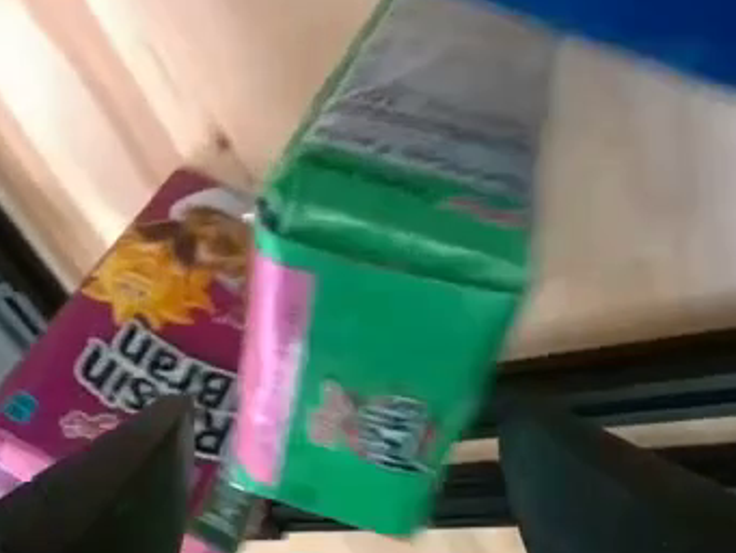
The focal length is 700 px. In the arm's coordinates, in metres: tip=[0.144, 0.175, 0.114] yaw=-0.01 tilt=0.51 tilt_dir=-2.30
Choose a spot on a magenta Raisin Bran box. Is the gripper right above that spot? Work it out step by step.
Magenta Raisin Bran box: pixel (139, 344)
Where the gripper would land: (372, 393)
Offset right in the picture ≈ -0.076 m
Offset up in the picture ≈ -0.054 m, after correcting for the viewing angle (in raw pixels, the point is above the landing spot)
Picture right, in the arm's axes = (cos(yaw), sin(yaw)) = (cos(-0.01), sin(-0.01)) = (1.000, -0.010)
Picture up, in the arm's axes = (-sin(yaw), cos(yaw)) = (0.010, 1.000)
Move = offset right × picture right + offset up × picture up = -0.076 × (1.000, -0.010) + (-0.054) × (0.010, 1.000) = (-0.077, -0.053) m
Goal = tip + move = (0.144, 0.175) + (-0.077, -0.053) = (0.067, 0.122) m
Length of the move = √((-0.077)² + (-0.053)²) = 0.093 m
Lined up (within 0.02 m)? 0.093 ≥ 0.02, so no
